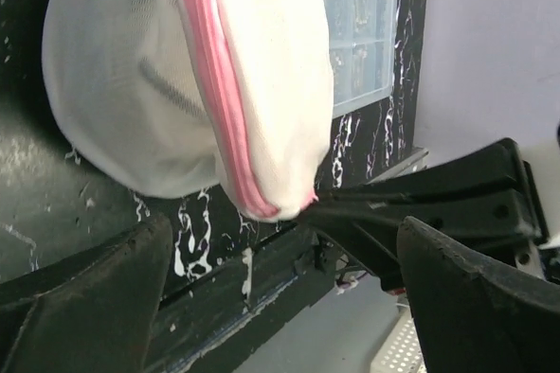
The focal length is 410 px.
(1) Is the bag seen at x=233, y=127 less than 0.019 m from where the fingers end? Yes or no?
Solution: no
